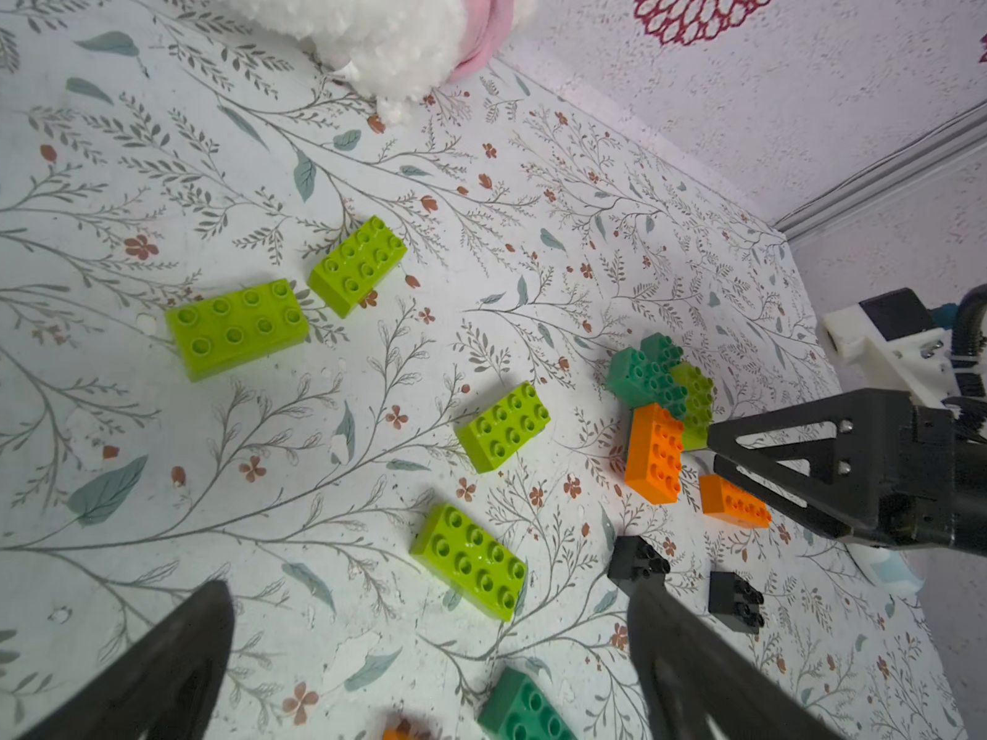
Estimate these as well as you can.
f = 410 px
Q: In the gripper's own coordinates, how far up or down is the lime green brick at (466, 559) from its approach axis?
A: 4.1 in down.
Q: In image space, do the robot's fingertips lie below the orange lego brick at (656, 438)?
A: Yes.
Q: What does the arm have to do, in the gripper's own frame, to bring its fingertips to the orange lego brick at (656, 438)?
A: 6.7 in right; 4.0 in down; 7.7 in forward.
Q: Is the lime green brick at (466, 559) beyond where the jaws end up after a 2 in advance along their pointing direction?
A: Yes.
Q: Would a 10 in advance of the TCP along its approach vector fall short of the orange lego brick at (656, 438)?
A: No.
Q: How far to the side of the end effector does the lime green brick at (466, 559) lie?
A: 0.7 in right.
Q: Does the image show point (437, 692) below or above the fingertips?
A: Below.
